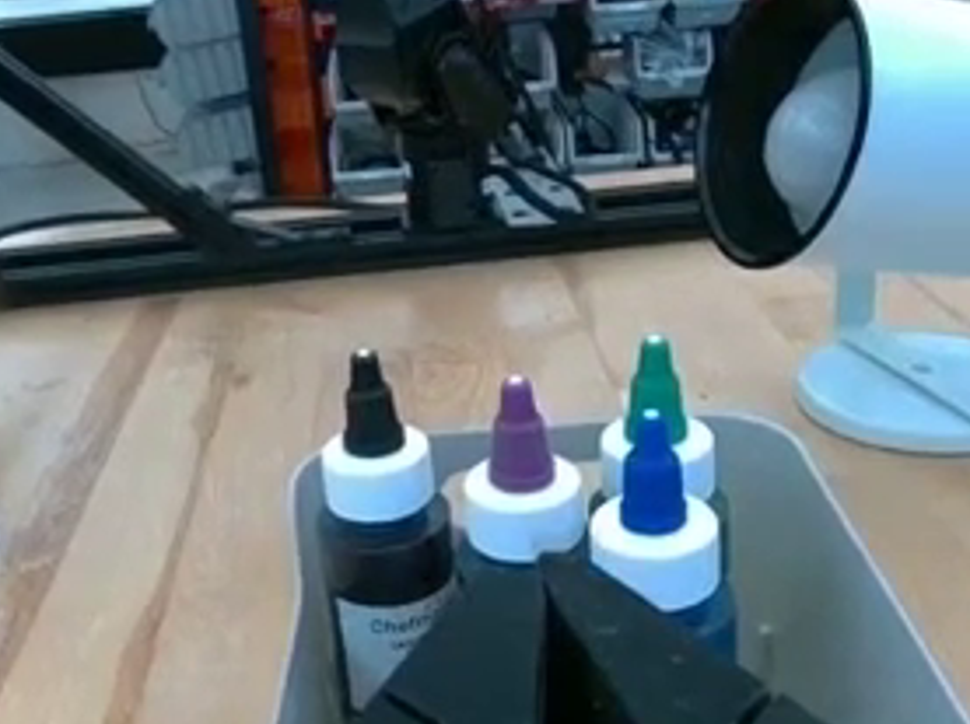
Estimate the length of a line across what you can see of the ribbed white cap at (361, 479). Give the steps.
Physical size ≈ 2.7 cm
Edges: (323, 483), (431, 472)
Size in the image = √((431 - 323)² + (483 - 472)²) = 109 px
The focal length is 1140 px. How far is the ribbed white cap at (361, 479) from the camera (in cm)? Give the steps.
Distance from the camera = focal length · physical size / size in the image = 1140 · 2.7 / 109 = 28.2 cm
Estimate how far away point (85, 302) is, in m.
0.72
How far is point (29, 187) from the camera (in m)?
3.53
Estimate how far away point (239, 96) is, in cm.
255.0
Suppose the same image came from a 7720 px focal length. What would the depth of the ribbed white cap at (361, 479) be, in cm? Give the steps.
Distance from the camera = focal length · physical size / size in the image = 7720 · 2.7 / 109 = 191.2 cm
